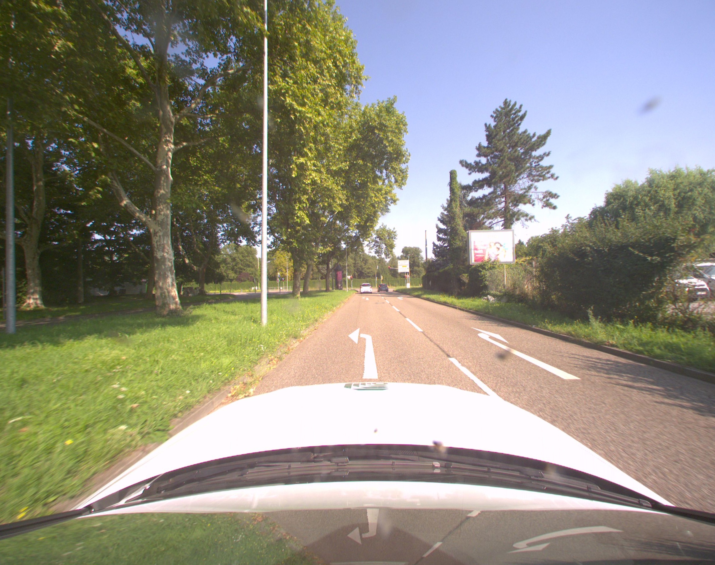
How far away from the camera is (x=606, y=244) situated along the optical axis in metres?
7.74

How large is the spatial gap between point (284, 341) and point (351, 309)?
8.93m

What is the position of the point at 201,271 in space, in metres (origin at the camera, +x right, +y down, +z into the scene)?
(-23.03, -1.36, 38.24)

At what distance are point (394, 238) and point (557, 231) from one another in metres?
22.3

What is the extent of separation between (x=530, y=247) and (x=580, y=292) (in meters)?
32.0

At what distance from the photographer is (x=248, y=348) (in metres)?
5.04

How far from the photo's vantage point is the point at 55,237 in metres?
21.9

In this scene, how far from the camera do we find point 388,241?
43.1 m

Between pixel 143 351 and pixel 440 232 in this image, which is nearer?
pixel 143 351

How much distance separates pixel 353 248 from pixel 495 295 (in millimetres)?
31758

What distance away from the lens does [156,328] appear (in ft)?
21.9

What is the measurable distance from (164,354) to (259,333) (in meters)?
1.67

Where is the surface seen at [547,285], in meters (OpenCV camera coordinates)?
(7.65, 0.18, 11.04)

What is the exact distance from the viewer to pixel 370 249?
44137mm

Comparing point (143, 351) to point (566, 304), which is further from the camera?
point (566, 304)

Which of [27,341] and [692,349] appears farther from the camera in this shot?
[27,341]

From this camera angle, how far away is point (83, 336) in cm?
622

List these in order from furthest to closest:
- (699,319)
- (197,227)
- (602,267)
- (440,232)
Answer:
(197,227)
(440,232)
(602,267)
(699,319)

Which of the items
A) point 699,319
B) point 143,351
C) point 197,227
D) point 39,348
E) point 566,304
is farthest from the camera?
point 197,227

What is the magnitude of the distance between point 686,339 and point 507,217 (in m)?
22.4

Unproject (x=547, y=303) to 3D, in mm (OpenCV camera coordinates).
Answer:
(7788, 941, 11239)

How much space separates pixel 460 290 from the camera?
23780 mm

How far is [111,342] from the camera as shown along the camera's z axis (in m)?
5.41
